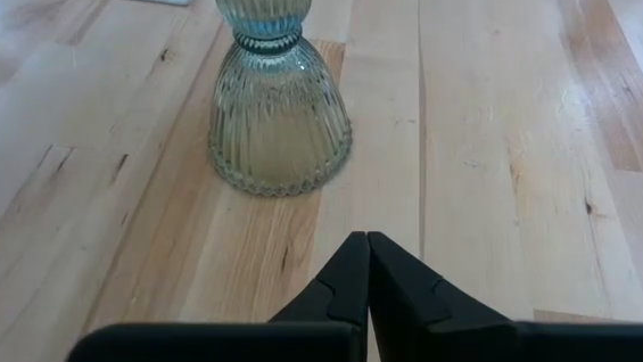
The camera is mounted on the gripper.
Q: Which lies at a shorter distance from the camera: the spot at (66, 295) or the spot at (116, 161)?
(A) the spot at (66, 295) (B) the spot at (116, 161)
A: A
Q: Let me know whether the spot at (410, 87) is farther from the camera than 100 millimetres.
(A) No (B) Yes
A: B
Q: Compare the depth of the spot at (72, 140) and the spot at (451, 271). Which is farther?
(A) the spot at (72, 140) (B) the spot at (451, 271)
A: A
Q: What depth does the camera see the spot at (224, 47) at?
(A) 487 millimetres (B) 231 millimetres
A: B
Q: In this picture, how far from the camera is the spot at (542, 207)?
(A) 55 millimetres (B) 97 millimetres (C) 170 millimetres
A: C
Q: Taking depth into account, what's the distance between the spot at (116, 161) and the spot at (542, 207)?
(A) 69 millimetres (B) 40 millimetres (C) 206 millimetres (D) 120 millimetres
A: C
